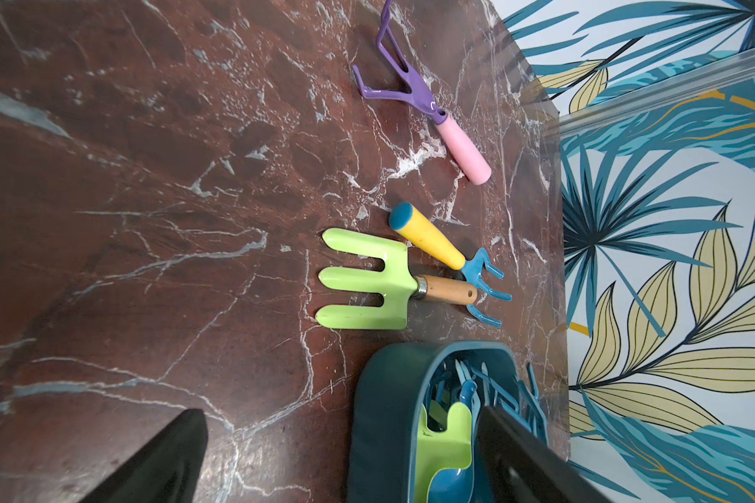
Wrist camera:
- Give the lateral move that would center the gripper on the box near 381,401. Report lengths in cm.
- right 2.5 centimeters
- The box near 381,401: how far in front of the fingers, along the direction the hand points? Report lengths in cm.
- 6.5 centimeters
